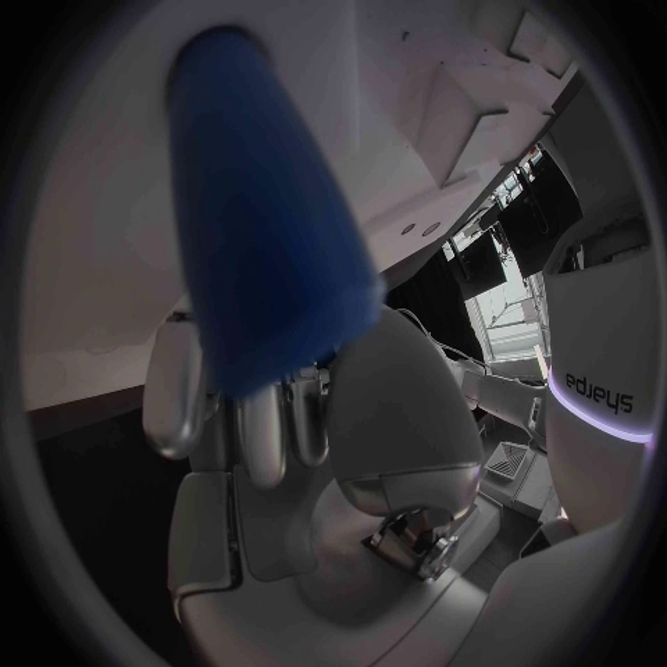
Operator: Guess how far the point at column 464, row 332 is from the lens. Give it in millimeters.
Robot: 1288 mm from the camera.
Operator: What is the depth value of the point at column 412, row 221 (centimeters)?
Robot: The depth is 12.7 cm.
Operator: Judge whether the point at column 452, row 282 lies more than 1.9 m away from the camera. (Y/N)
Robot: N.
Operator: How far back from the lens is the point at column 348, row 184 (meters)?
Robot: Around 0.074 m.
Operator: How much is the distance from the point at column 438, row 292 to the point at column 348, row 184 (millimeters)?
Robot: Estimated: 1574 mm.
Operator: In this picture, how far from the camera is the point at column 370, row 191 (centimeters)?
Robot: I'd estimate 8.6 cm.
